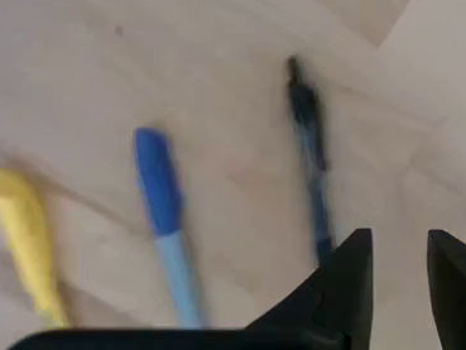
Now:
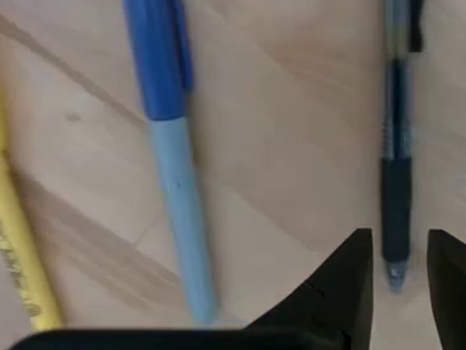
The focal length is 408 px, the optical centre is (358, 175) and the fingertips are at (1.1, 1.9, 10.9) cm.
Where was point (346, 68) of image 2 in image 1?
[283, 187]
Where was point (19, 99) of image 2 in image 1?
[63, 234]
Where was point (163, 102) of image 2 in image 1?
[167, 223]
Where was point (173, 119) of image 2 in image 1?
[172, 232]
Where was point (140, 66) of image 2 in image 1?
[150, 202]
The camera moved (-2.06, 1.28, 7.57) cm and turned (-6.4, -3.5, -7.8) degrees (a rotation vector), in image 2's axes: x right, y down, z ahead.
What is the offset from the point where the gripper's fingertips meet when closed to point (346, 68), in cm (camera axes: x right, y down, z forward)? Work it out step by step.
Match in image 1: (283, 187)
Lens distortion: small
Corrected for the turn = (283, 187) rotated by (6.4, 3.5, 7.8) degrees = (310, 133)
Disparity in y = 133 - 68 = 65 px
Pixels from centre = 133 - 175 = -42 px
Depth = (focal length * move down - pixels from centre * move ahead) / disparity = (408 * 1.28 - (-42) * 7.57) / 65 = (522.24 - (-317.94)) / 65 = 840.18 / 65 = 12.9 cm
Right of the camera = (x - centre x) * depth / focal length = (346 - 358) * 12.9 / 408 = -0.4 cm
Down from the camera = (y - centre y) * depth / focal length = (68 - 175) * 12.9 / 408 = -3.4 cm
From the fingertips = (right, down, depth) - fingertips = (-0.4, -3.4, 12.9) - (1.1, 1.9, 10.9) = (-1.5, -5.3, 2.0) cm
Is that point where the fingertips would close? no
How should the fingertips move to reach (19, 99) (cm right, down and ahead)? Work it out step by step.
Match in image 1: (63, 234)
Lens distortion: small
Corrected for the turn = (63, 234) rotated by (6.4, 3.5, 7.8) degrees = (99, 150)
Disparity in x = 99 - 19 = 80 px
Pixels from centre = 99 - 358 = -259 px
Depth = (focal length * move right - pixels from centre * move ahead) / disparity = (408 * (-2.06) - (-259) * 7.57) / 80 = (-840.48 - (-1960.63)) / 80 = 1120.15 / 80 = 14.0 cm
Right of the camera: about -11.8 cm
Down from the camera: about -2.7 cm
From the fingertips = (right, down, depth) - fingertips = (-11.8, -2.7, 14.0) - (1.1, 1.9, 10.9) = (-12.9, -4.6, 3.1) cm
Is that point where the fingertips would close? no
